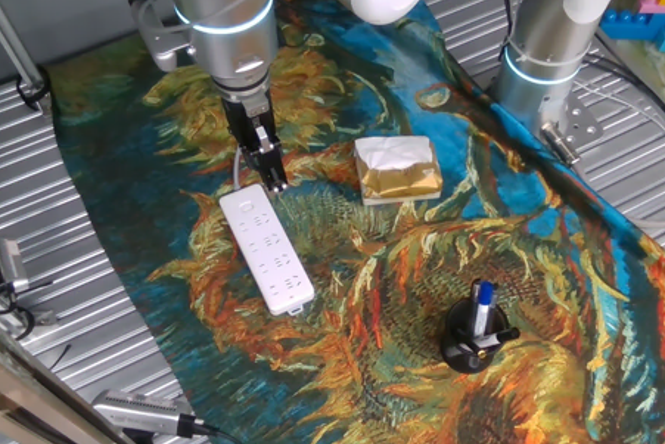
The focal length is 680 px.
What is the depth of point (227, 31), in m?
0.68
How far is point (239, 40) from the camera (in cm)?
69.9
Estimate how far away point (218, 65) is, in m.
0.72
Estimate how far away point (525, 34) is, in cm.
102.2
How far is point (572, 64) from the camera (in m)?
1.05
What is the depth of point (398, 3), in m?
0.64
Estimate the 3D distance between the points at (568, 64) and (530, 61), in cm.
5.8
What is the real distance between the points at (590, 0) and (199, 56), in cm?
53.7
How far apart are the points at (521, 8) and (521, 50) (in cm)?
6.3
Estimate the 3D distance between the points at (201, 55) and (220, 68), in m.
0.02
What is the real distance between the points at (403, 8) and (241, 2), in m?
0.16
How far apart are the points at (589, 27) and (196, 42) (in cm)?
58.2
